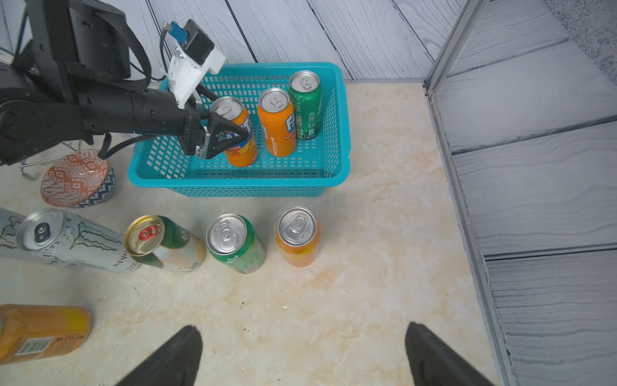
1. how far to strafe and how far to raise or lower to aim at the orange can located at x=275, y=109
Measure in centimetres.
Left 5.1 centimeters, then up 6.1 centimeters
2. To point the jaws dead-on at the green can located at x=305, y=90, how much should they move horizontally and vertically in the gripper frame (centimetres)?
Left 0.1 centimeters, then up 8.7 centimeters
3. how far till the fingertips are even with the orange can located at x=275, y=109
Measure in centimetres.
Around 32.2 centimeters
